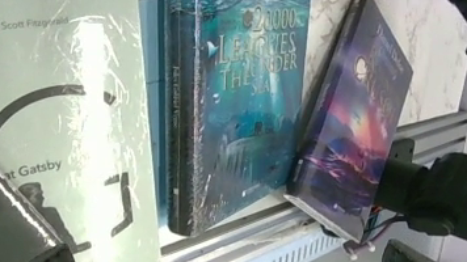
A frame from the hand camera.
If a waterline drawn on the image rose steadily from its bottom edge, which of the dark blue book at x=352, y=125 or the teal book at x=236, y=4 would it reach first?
the dark blue book
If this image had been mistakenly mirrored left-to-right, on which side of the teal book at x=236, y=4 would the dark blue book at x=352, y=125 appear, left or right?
left
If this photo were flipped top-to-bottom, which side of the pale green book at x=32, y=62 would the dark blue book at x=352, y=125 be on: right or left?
right
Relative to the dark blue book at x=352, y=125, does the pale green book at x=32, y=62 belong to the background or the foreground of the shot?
the foreground
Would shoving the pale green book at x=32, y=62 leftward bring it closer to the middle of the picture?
no
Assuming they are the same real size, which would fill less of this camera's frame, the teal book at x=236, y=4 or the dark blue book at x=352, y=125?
the dark blue book
